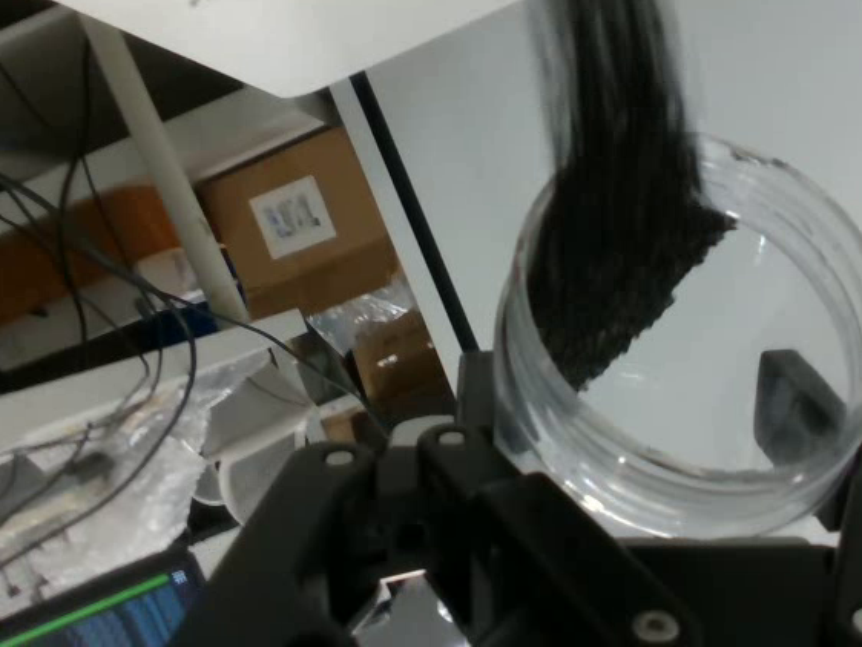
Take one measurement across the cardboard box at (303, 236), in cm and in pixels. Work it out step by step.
Real size ~ 22.9 cm
Endpoints: (270, 157), (332, 306)
Apparent size = sqrt((332 - 270)**2 + (306 - 157)**2) = 161 px
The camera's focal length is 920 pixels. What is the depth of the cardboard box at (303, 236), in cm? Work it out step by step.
Distance from the camera = focal length * real size / apparent size = 920 * 22.9 / 161 = 130.9 cm
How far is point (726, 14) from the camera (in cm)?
101.0
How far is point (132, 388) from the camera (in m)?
0.86
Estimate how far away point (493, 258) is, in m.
1.12
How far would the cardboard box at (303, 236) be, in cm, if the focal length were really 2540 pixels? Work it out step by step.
Distance from the camera = focal length * real size / apparent size = 2540 * 22.9 / 161 = 361.3 cm
